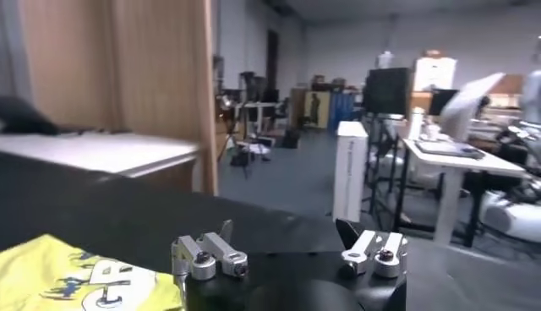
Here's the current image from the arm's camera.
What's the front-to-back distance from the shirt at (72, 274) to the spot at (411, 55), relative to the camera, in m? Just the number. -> 6.27
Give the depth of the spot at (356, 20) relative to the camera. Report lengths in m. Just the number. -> 6.86
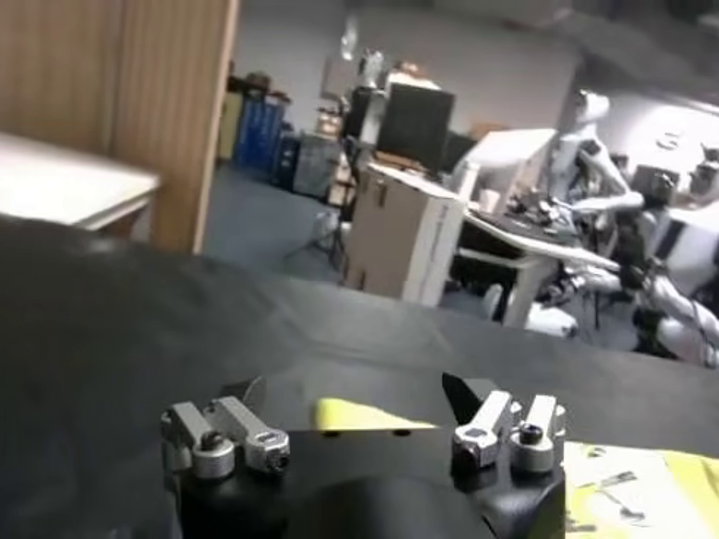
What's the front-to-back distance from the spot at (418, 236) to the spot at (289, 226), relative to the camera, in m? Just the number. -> 3.19
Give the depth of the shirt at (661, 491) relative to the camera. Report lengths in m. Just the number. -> 0.31
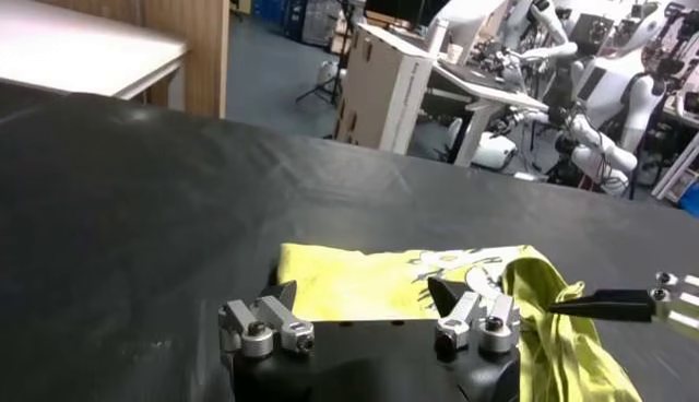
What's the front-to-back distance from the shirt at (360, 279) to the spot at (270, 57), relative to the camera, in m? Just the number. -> 4.14
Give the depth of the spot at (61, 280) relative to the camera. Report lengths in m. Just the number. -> 0.27
